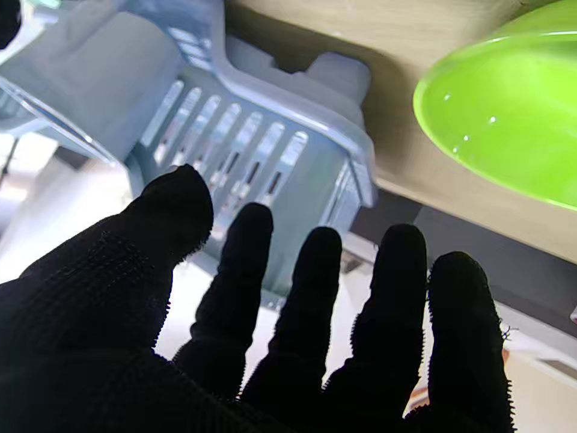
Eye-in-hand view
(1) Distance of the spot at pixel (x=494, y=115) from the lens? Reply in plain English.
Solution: Around 193 millimeters.
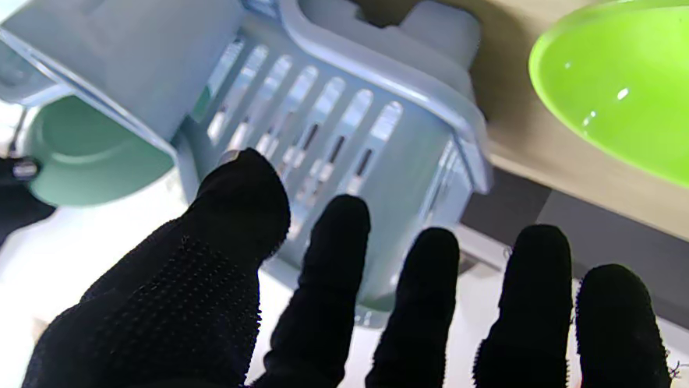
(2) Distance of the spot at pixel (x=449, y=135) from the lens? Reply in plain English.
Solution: Around 264 millimeters.
